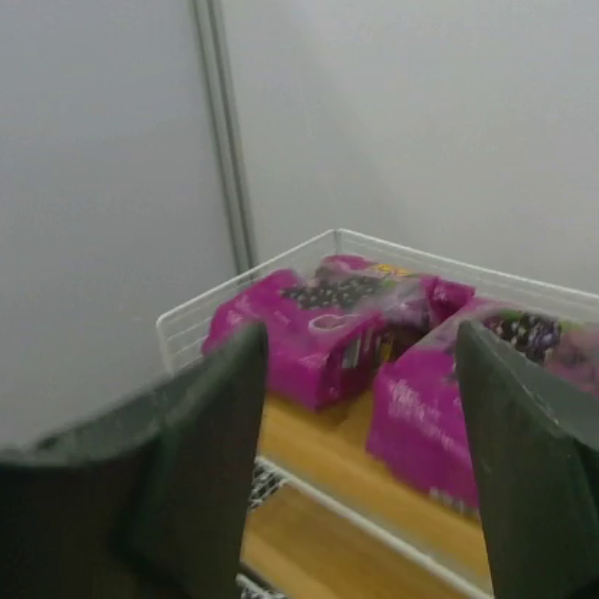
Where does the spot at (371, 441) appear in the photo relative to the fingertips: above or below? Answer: Below
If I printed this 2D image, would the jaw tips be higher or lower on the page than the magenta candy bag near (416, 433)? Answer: Higher
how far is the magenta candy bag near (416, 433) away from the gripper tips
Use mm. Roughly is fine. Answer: Approx. 175mm
